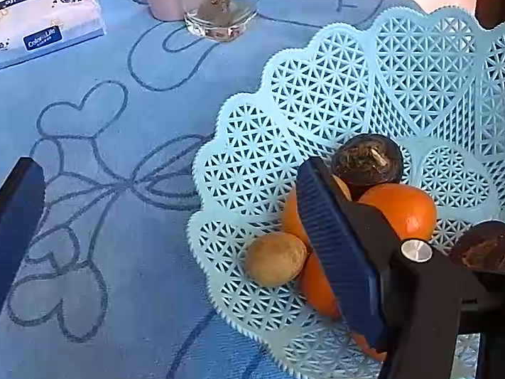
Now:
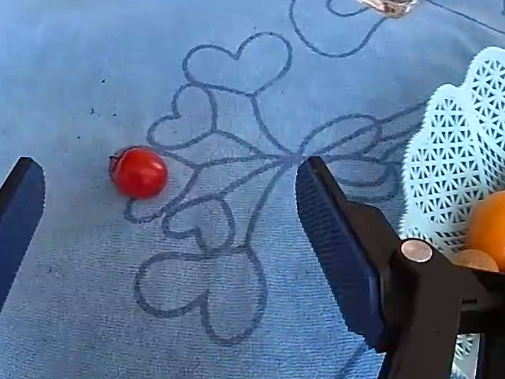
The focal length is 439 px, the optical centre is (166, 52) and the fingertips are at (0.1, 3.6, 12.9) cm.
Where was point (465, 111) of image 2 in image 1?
[268, 112]
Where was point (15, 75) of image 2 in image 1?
out of view
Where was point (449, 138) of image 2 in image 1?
[254, 139]
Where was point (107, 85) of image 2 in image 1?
out of view
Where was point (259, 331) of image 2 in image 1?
[104, 327]
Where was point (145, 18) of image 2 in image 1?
[6, 90]
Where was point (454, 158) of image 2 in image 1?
[265, 156]
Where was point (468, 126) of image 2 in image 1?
[275, 125]
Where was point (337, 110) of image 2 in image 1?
[166, 136]
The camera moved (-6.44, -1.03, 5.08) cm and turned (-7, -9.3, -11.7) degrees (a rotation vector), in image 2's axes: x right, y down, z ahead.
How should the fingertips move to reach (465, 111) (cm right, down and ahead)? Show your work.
Match in image 1: (268, 112)
Lens distortion: too large to triangulate
Depth ≈ 19.2 cm
Right of the camera ≈ 15.9 cm
Down from the camera ≈ 3.1 cm
From the fingertips = (right, down, depth) - fingertips = (15.9, 3.1, 19.2) - (0.1, 3.6, 12.9) = (15.8, -0.5, 6.3) cm
If I closed now, would that point be between the fingertips? no
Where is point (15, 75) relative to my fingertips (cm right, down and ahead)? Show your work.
Match in image 1: out of view, so can't triangulate
Depth ≈ 31.8 cm
Right of the camera ≈ -11.4 cm
Down from the camera ≈ 1.7 cm
From the fingertips = (right, down, depth) - fingertips = (-11.4, 1.7, 31.8) - (0.1, 3.6, 12.9) = (-11.5, -1.9, 18.9) cm
If I closed now, would that point be between the fingertips? no
